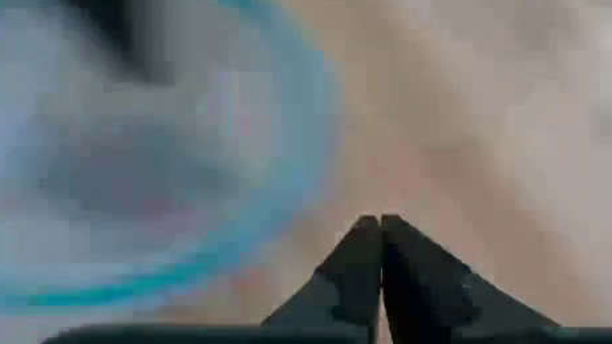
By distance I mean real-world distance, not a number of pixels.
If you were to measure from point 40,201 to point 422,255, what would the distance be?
0.213 metres

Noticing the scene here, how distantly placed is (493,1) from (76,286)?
33.9 centimetres

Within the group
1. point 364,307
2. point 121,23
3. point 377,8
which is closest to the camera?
point 364,307

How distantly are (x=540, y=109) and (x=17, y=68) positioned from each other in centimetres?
32.3

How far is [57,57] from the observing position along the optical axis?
0.272m

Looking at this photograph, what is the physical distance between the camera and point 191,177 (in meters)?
0.236

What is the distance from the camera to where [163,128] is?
0.251 meters

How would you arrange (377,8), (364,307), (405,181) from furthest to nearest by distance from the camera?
(377,8)
(405,181)
(364,307)

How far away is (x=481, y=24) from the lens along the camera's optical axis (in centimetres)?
31.2

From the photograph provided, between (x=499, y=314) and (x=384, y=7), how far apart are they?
29.9cm

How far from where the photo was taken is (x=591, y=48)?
303mm

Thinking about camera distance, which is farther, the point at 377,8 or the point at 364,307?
the point at 377,8

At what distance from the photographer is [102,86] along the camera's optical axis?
0.263 m

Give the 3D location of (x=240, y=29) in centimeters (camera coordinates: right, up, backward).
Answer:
(-4.3, 9.6, -29.3)

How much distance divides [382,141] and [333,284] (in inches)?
7.50

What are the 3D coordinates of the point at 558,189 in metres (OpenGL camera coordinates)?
(0.146, -0.010, -0.235)

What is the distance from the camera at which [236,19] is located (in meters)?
0.298

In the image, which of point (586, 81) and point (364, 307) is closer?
point (364, 307)

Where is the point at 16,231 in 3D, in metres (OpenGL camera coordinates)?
(-0.137, -0.028, -0.217)

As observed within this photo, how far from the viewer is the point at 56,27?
11.20 inches

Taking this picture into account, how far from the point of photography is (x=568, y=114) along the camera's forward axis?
267mm

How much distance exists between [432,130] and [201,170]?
136 millimetres

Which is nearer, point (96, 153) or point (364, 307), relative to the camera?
point (364, 307)
